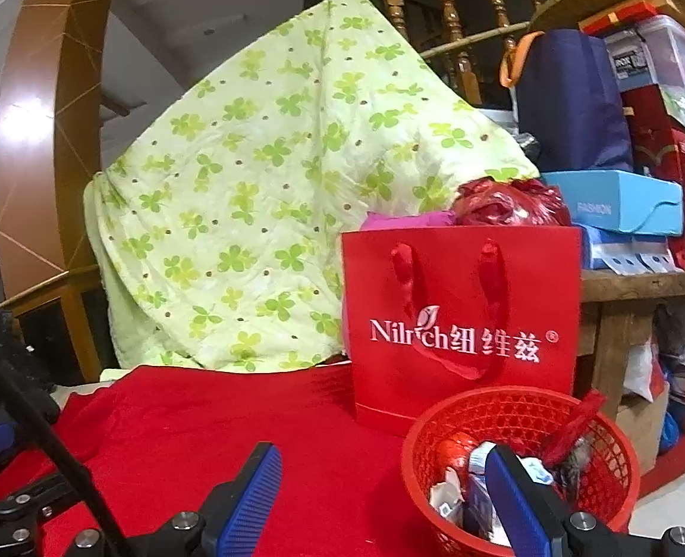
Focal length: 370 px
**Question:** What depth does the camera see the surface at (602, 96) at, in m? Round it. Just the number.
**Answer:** 0.56

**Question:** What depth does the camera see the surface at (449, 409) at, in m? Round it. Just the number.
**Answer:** 0.38

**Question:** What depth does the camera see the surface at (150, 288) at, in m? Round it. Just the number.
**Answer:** 1.10

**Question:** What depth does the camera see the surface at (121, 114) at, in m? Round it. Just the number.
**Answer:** 3.43

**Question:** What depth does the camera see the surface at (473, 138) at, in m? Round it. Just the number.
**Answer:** 0.75

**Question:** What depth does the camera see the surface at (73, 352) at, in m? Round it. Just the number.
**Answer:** 1.02

